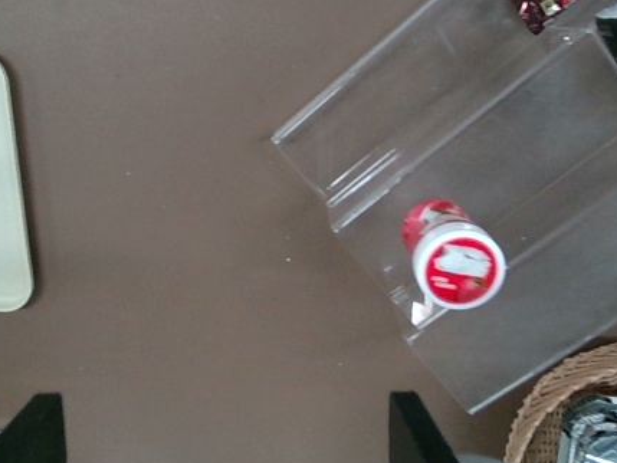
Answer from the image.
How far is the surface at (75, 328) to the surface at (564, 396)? 0.478 m
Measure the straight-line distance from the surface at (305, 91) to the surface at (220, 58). 0.081 m
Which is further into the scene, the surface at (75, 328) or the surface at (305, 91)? the surface at (75, 328)
